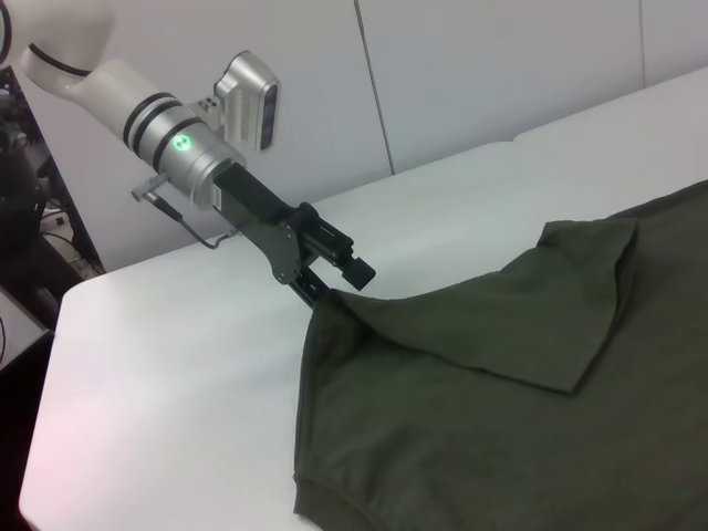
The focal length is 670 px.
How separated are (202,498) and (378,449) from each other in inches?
4.70

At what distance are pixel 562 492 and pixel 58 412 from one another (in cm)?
42.1

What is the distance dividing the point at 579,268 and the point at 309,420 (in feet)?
0.839

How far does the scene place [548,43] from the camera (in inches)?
35.85

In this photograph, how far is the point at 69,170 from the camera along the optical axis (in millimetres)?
814

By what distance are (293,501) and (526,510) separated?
14.3 cm

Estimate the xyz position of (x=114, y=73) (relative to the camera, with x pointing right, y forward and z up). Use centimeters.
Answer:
(-19.3, 53.2, 15.3)

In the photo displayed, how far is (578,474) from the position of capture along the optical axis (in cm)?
37.7

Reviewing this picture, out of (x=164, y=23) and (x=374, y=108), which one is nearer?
(x=164, y=23)

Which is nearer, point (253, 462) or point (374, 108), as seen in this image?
point (253, 462)

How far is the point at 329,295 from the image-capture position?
0.557 metres

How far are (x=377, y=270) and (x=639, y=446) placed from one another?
12.98 inches

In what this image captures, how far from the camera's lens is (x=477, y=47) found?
2.892ft

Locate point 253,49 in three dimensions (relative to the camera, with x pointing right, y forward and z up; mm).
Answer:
(-127, 803, 260)

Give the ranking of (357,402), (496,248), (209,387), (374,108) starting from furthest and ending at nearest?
(374,108) > (496,248) > (209,387) > (357,402)

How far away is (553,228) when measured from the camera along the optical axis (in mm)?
587

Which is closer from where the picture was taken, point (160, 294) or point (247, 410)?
point (247, 410)

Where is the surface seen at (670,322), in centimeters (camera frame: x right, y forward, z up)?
(21.9, 47.6, -3.9)

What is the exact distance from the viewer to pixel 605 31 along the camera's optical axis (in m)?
0.928

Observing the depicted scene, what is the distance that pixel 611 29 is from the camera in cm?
93.0

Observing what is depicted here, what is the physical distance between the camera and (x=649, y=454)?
14.87 inches

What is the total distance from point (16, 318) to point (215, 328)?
1.362 metres

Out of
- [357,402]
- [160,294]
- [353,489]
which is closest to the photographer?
[353,489]
